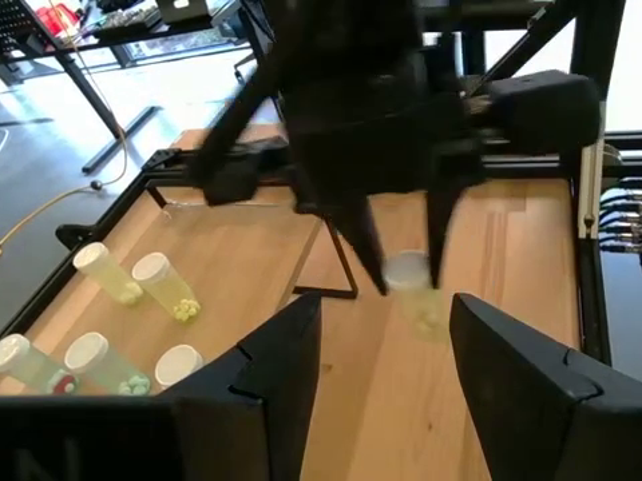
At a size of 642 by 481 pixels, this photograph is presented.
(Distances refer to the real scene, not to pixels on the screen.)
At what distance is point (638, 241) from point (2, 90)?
19.250ft

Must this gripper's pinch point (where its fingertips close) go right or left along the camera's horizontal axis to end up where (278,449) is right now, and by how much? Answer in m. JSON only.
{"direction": "left", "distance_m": 0.023}

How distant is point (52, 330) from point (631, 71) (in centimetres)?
259.6

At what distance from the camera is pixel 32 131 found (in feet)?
12.261

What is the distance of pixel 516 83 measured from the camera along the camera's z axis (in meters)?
0.191

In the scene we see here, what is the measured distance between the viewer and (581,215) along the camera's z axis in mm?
476

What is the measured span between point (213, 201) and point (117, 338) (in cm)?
21.9

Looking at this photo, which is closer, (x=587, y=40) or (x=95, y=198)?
(x=587, y=40)

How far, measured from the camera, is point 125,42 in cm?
206.8

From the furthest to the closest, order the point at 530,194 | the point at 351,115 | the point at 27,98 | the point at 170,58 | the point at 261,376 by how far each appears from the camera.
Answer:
the point at 27,98 > the point at 170,58 > the point at 530,194 > the point at 351,115 > the point at 261,376

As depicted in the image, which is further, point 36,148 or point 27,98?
point 27,98

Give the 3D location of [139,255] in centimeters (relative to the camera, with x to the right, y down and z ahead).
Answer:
(-18.2, 1.6, 44.5)

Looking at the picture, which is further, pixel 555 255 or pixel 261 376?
pixel 555 255

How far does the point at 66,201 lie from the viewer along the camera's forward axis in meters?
2.757

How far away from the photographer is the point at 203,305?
370mm

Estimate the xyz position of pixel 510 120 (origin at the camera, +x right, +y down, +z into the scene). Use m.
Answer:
(0.080, -0.050, 0.177)

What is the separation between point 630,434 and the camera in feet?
0.148

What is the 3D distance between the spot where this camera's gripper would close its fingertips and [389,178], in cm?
6.2

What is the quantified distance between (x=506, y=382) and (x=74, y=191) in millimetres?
3180

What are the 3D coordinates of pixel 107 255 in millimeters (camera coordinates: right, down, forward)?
(-176, 13, 368)

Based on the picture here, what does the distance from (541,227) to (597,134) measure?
1.206 feet

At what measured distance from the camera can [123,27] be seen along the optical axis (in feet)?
6.602

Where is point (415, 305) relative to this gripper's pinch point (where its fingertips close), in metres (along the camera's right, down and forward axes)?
(0.040, 0.019, 0.150)

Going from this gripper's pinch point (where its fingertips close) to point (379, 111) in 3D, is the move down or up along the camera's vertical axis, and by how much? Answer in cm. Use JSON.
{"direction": "up", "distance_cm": 6.2}

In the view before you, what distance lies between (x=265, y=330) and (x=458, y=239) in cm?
48.3

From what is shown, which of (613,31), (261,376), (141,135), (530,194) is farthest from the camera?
(141,135)

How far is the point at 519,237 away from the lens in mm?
506
